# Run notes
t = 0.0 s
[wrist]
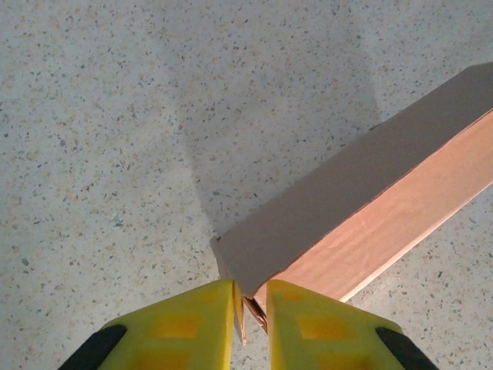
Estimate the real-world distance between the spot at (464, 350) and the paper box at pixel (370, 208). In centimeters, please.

19.3

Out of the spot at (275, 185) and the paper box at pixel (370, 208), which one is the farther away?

spot at (275, 185)

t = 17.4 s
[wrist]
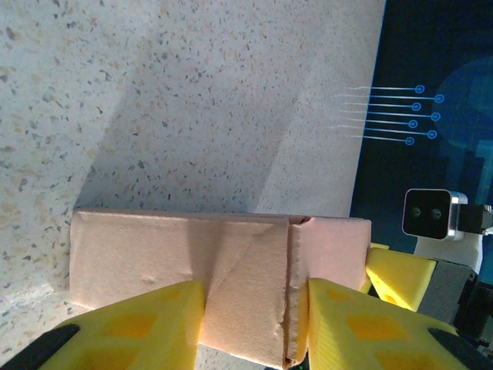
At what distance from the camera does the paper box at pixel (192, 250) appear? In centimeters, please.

9.9

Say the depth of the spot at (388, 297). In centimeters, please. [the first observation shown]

22.4

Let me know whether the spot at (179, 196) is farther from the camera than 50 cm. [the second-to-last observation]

No

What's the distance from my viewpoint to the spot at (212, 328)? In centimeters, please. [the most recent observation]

9.5

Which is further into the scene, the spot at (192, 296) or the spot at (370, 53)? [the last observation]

spot at (370, 53)

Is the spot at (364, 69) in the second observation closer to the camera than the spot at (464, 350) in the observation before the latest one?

No

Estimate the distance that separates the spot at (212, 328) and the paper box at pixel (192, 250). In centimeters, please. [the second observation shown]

2.6

